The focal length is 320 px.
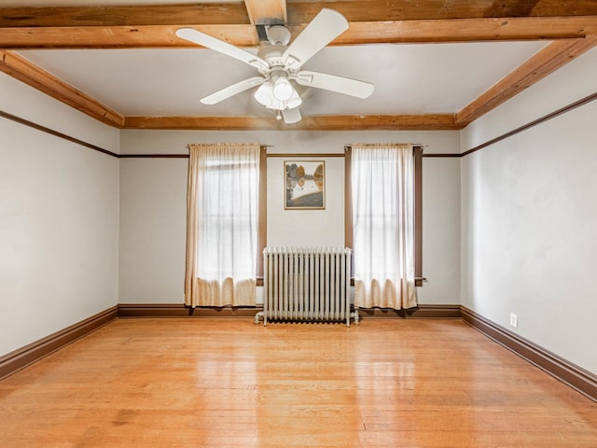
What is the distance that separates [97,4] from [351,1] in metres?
1.59

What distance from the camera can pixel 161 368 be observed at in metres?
2.77

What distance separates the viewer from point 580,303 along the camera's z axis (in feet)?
7.80

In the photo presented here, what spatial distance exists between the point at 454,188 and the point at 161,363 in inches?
156

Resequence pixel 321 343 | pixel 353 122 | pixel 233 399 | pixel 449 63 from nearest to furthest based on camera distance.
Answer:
pixel 233 399, pixel 449 63, pixel 321 343, pixel 353 122

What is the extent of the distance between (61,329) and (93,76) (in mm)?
2493

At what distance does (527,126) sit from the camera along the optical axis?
2.95m

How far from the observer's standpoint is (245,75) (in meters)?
2.88

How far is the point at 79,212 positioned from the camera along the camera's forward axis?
140 inches

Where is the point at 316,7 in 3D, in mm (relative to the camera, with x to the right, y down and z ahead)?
(113, -1338, 1995)

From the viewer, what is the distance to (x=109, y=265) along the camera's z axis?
4.11m

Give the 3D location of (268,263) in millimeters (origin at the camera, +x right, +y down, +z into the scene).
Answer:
(-378, 495, 4020)

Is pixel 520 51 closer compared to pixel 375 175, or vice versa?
pixel 520 51

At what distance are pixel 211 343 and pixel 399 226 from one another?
264 cm

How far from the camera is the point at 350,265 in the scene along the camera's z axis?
404 cm

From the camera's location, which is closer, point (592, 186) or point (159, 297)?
point (592, 186)

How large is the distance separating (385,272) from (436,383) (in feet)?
5.78

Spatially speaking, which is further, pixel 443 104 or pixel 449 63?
pixel 443 104

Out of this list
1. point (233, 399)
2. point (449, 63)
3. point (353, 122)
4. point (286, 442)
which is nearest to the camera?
point (286, 442)

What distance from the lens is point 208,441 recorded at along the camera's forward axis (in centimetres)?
184

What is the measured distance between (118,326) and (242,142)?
9.12ft

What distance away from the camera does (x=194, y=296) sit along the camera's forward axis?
419cm

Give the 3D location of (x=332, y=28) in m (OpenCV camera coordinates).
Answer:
(0.17, -0.97, 1.60)
